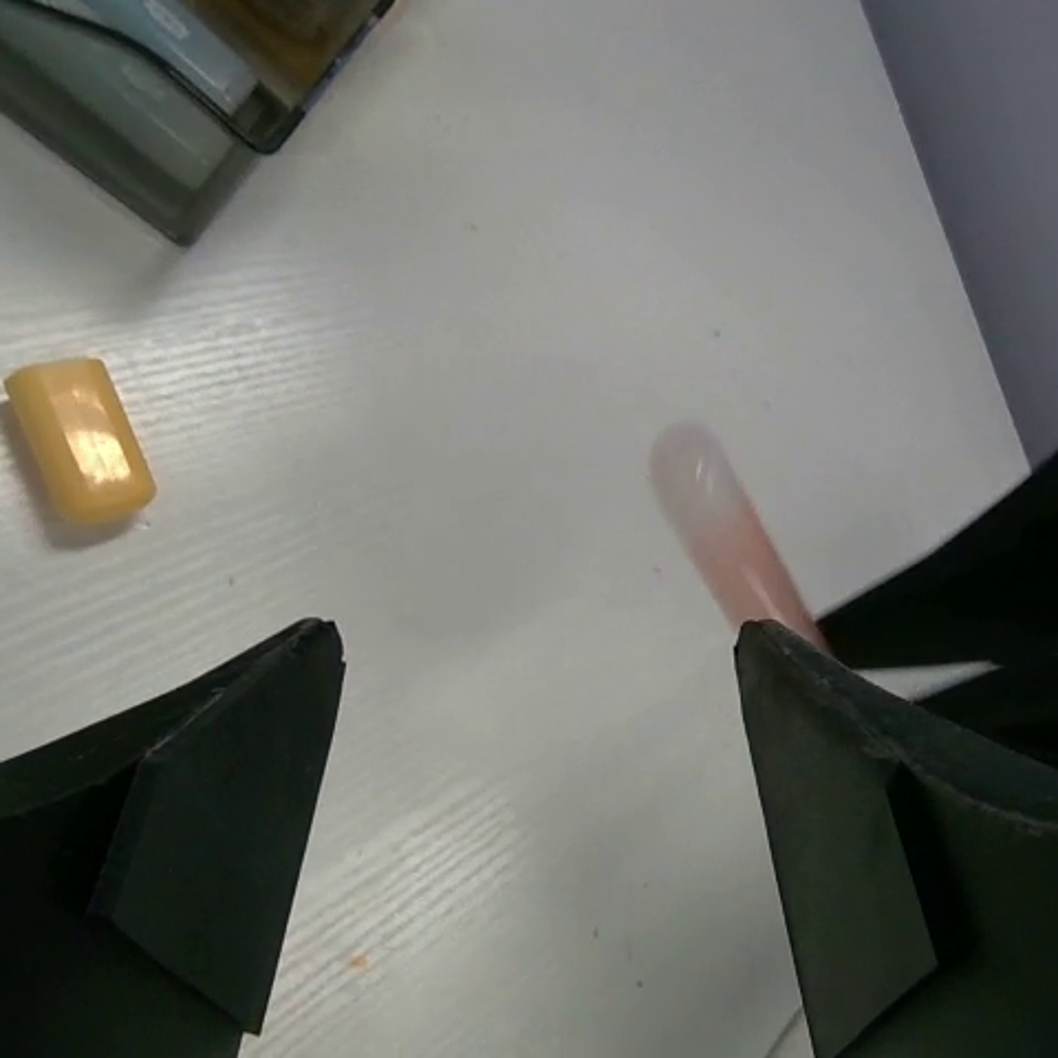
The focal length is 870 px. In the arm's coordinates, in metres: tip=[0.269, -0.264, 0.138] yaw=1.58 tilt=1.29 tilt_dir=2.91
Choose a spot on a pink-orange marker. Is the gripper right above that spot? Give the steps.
Pink-orange marker: pixel (708, 508)
Where the gripper would land: (266, 709)
Gap right in the picture ≈ 0.190 m
Gap up in the picture ≈ 0.102 m
Picture right, in the arm's axes = (cos(yaw), sin(yaw)) = (cos(1.58), sin(1.58)) = (-0.009, 1.000)
Picture up, in the arm's axes = (-sin(yaw), cos(yaw)) = (-1.000, -0.009)
Move = gap right × picture right + gap up × picture up = 0.190 × (-0.009, 1.000) + 0.102 × (-1.000, -0.009) = (-0.104, 0.189) m
New position = tip + move = (0.269, -0.264) + (-0.104, 0.189) = (0.165, -0.075) m
Distance to move = √((-0.104)² + 0.189²) = 0.216 m
Lined up (within 0.02 m)? 0.216 ≥ 0.02, so no
